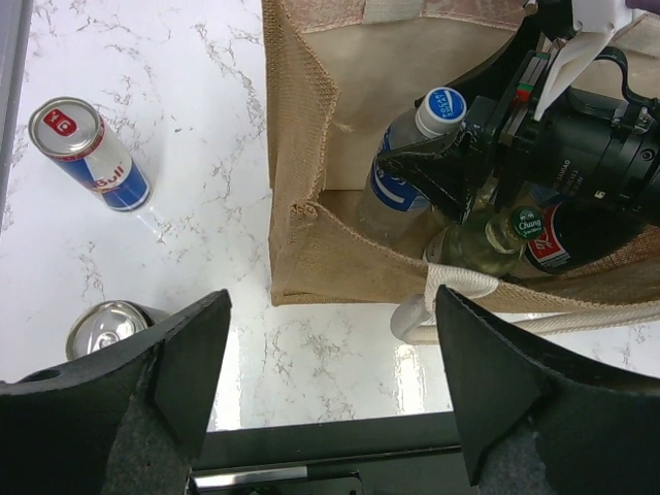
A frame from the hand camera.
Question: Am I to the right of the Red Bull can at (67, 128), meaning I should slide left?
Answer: Yes.

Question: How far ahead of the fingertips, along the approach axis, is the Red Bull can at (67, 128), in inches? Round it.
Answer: 7 in.

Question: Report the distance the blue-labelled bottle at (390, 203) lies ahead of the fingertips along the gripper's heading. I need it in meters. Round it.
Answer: 0.16 m.

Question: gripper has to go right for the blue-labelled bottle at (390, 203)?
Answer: Yes.

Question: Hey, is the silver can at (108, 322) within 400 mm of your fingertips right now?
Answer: Yes.

